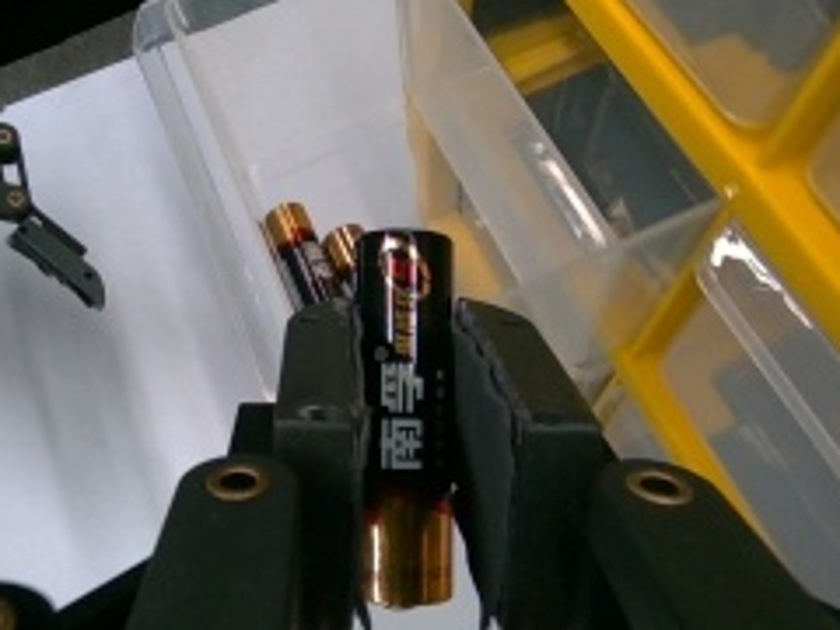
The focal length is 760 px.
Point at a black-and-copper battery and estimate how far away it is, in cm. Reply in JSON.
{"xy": [404, 257], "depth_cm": 10.6}
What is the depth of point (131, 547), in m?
0.337
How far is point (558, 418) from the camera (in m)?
0.076
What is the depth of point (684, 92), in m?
0.153
